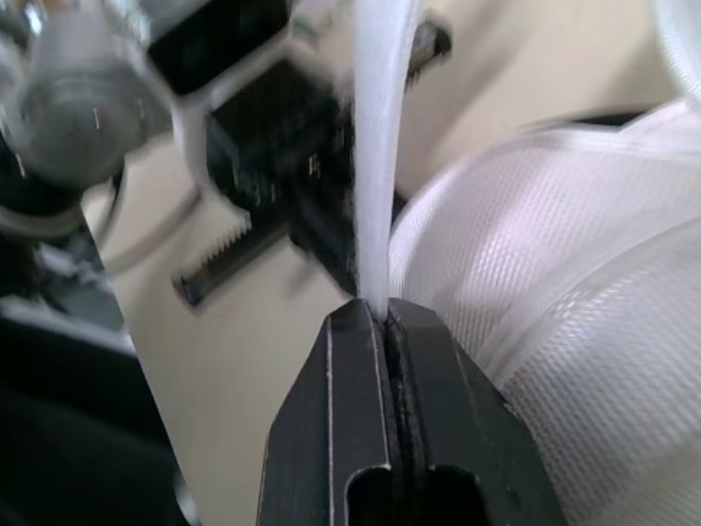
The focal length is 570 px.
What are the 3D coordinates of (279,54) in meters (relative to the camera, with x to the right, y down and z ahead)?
(-0.023, -0.066, 0.180)

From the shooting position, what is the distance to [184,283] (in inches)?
8.16

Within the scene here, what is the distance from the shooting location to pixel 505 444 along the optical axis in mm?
63

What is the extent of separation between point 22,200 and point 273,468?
25.8 cm

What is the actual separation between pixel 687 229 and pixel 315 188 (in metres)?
0.114

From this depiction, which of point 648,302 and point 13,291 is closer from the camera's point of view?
point 648,302

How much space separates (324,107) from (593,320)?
0.387ft

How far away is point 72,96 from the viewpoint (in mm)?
219

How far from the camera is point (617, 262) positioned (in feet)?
0.291

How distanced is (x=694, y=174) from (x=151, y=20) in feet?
0.424

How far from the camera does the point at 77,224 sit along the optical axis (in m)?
0.317

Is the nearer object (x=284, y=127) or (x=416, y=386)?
(x=416, y=386)

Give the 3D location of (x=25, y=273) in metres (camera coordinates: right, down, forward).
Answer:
(-0.186, 0.006, 0.315)

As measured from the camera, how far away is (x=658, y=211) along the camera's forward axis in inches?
4.00

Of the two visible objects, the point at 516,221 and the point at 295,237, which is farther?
the point at 295,237

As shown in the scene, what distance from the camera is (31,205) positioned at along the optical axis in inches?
10.64

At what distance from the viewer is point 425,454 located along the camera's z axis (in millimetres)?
60
